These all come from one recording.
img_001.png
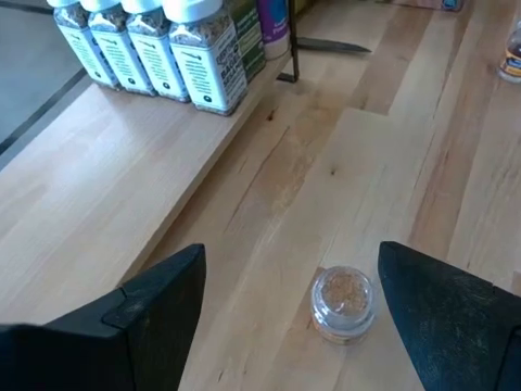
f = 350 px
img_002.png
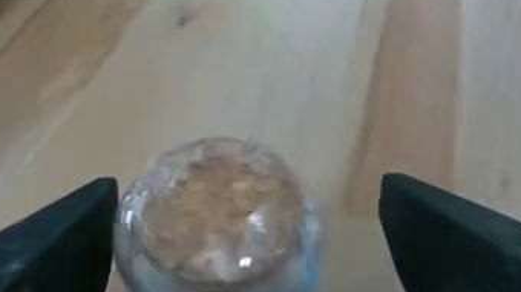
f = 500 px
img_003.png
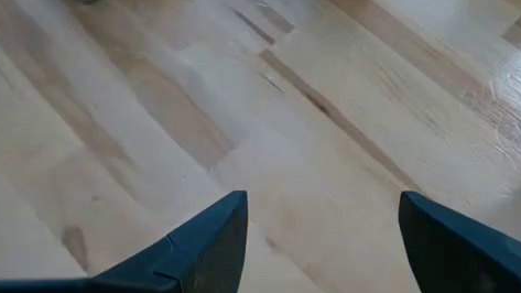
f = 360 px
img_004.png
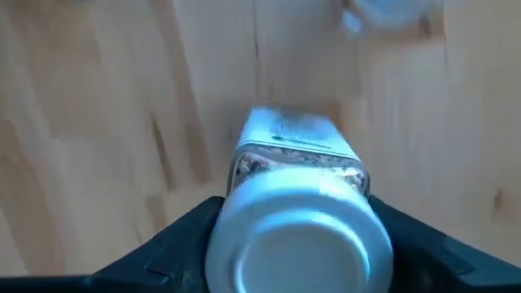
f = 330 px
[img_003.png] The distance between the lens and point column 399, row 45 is 28.3 cm.
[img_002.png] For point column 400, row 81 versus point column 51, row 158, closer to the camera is point column 51, row 158.
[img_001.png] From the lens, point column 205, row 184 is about 34.7 cm away.
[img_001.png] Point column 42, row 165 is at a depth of 33.6 cm.
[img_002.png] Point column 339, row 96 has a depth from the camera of 18.4 cm.
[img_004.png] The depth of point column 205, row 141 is 17.6 cm.
